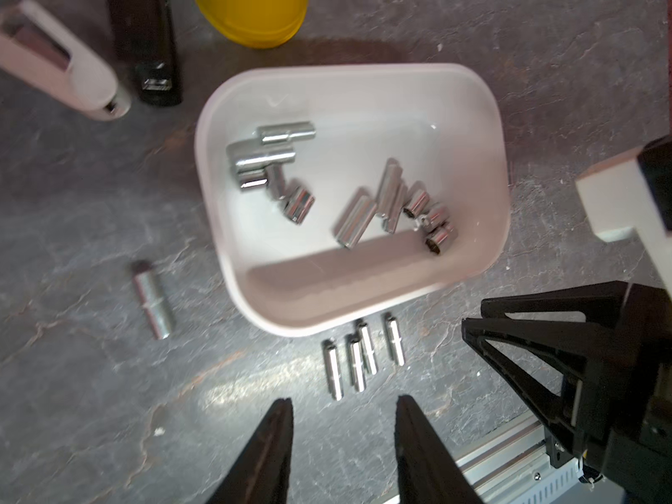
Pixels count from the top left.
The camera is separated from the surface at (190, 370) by 23 cm.
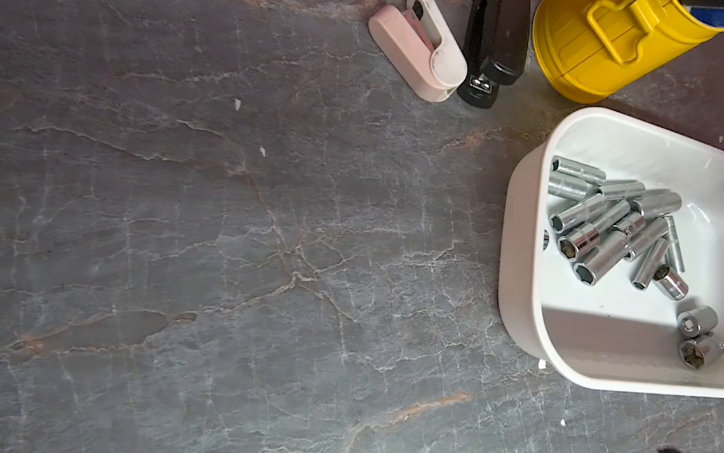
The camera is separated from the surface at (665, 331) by 32 cm.
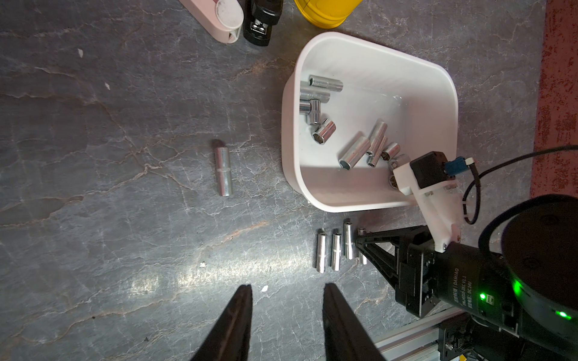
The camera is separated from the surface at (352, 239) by 29 cm.
